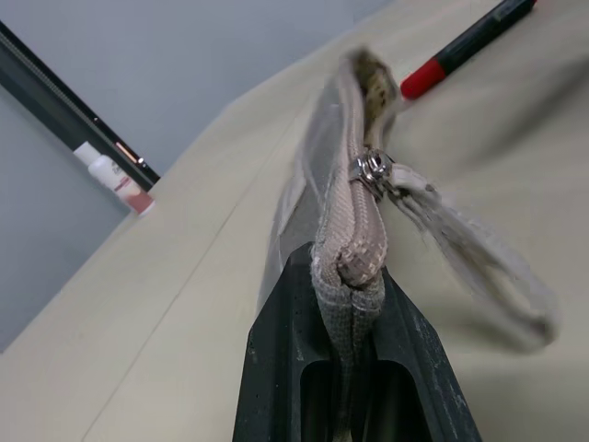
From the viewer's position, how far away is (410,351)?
6.0cm

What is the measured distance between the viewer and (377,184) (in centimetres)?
8.2

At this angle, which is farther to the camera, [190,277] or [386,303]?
[190,277]

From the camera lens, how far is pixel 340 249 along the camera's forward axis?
65 millimetres

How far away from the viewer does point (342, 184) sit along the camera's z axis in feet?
0.26

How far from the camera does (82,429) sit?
0.23 meters

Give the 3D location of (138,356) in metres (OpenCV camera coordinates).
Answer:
(-0.111, 0.096, 0.255)

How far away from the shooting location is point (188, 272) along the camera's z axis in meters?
0.31

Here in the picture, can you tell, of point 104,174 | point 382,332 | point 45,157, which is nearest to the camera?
point 382,332

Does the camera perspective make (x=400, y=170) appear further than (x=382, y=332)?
Yes

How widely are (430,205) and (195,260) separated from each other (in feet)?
0.85

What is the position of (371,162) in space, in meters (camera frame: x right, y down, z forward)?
(0.018, -0.014, 0.085)

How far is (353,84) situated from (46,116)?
83.5cm

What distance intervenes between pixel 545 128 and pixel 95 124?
0.85m

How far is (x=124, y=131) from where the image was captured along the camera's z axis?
85.6 centimetres

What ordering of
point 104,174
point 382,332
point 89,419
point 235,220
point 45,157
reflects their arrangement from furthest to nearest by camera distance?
1. point 45,157
2. point 104,174
3. point 235,220
4. point 89,419
5. point 382,332

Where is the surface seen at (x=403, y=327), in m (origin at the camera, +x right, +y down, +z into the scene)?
(0.019, 0.019, 0.064)

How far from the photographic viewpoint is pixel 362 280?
64 millimetres

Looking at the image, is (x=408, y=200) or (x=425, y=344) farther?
(x=408, y=200)

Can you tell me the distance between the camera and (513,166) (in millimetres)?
158

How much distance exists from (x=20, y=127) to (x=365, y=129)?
0.88 meters

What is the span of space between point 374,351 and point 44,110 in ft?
2.92

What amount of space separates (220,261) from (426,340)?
0.24m
